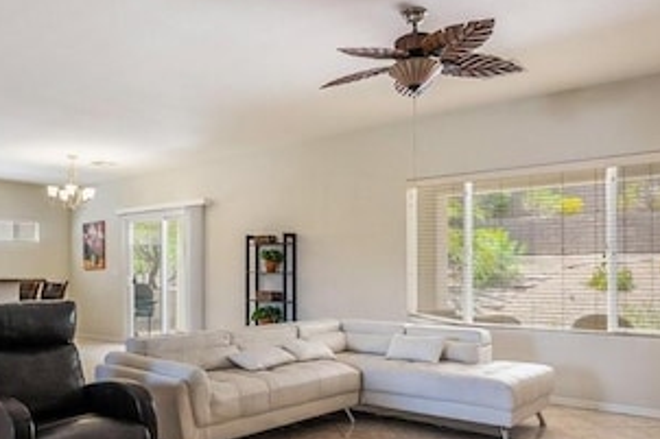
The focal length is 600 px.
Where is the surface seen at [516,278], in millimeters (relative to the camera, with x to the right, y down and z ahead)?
(1665, 567, 5868)

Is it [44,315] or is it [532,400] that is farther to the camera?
[532,400]

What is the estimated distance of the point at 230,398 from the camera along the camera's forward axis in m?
3.64

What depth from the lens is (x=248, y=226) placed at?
303 inches

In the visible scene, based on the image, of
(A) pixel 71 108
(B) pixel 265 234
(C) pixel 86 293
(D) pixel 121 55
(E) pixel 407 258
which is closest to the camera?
(D) pixel 121 55

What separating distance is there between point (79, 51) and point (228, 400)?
2.58m

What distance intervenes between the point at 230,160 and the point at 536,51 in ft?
14.1

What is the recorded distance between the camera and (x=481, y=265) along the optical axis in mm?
6042

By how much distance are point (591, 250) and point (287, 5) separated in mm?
3505

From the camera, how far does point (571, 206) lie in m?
5.68

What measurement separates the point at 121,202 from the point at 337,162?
164 inches

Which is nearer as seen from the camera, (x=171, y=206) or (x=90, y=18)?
(x=90, y=18)

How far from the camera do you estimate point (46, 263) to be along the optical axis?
976cm

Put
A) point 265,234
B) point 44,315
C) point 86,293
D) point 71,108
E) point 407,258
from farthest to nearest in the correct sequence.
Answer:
point 86,293, point 265,234, point 407,258, point 71,108, point 44,315

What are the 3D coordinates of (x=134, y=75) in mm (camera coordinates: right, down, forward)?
(-1535, -1114, 4558)

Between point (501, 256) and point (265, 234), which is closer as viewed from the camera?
point (501, 256)

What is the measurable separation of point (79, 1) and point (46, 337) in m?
1.92

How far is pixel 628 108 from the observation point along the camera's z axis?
544 cm

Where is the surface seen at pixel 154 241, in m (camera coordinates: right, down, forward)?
(-2.71, 0.34, 8.84)

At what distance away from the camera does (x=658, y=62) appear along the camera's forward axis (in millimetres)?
5034

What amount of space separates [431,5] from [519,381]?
253cm

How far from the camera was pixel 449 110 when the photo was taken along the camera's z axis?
617 centimetres

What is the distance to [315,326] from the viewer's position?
5.37 metres
